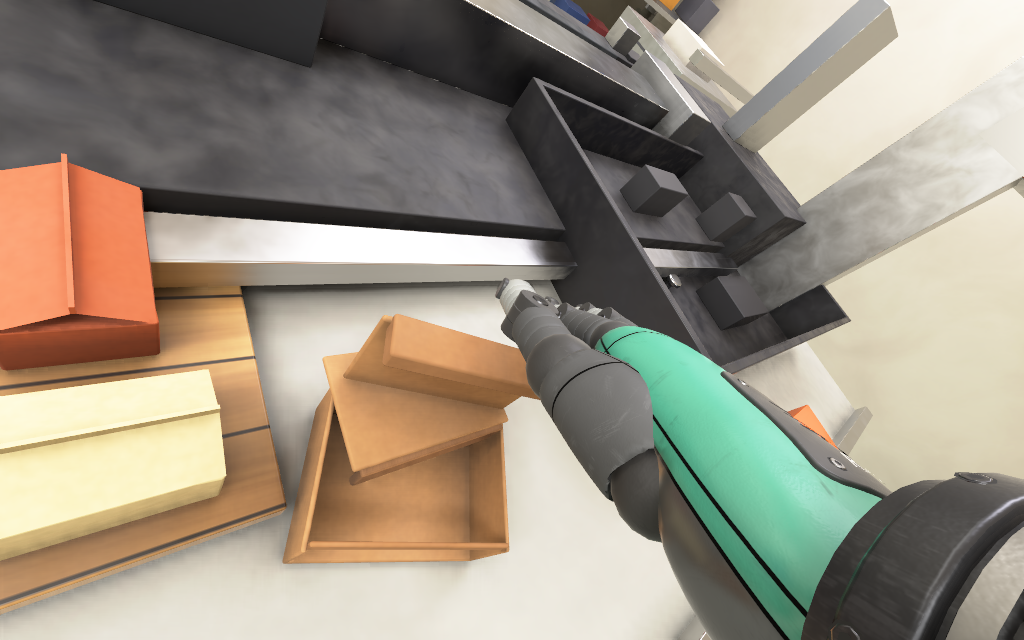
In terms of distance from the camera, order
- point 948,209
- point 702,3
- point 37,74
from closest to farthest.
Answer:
1. point 37,74
2. point 948,209
3. point 702,3

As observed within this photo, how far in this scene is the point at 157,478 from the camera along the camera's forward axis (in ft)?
0.623

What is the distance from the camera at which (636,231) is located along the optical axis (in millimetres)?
659

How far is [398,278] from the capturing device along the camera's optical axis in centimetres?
37.6

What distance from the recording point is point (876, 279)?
85.06 inches

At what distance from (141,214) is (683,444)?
31.9 centimetres

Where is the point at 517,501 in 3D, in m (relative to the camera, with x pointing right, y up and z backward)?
(0.005, -0.159, -0.360)

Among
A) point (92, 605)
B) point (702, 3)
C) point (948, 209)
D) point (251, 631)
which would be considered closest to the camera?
point (92, 605)

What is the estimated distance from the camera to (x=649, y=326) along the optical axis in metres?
0.456

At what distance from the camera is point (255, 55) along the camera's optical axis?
374mm

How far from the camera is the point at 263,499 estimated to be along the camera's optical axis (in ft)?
0.799

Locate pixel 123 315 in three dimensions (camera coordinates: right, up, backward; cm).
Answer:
(-20.0, 0.2, -21.2)

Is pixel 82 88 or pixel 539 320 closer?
pixel 539 320

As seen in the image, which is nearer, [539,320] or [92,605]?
[539,320]

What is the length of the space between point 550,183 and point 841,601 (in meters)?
0.538

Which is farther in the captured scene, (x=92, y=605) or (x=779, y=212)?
(x=779, y=212)

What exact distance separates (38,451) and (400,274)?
0.243 meters

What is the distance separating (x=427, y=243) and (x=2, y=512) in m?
0.297

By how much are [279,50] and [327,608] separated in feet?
1.506

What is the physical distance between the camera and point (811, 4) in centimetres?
226.8

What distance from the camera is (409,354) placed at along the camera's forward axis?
0.684 feet

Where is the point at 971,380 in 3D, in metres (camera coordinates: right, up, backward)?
(2.168, -0.285, -1.941)

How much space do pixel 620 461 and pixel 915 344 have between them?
2820mm
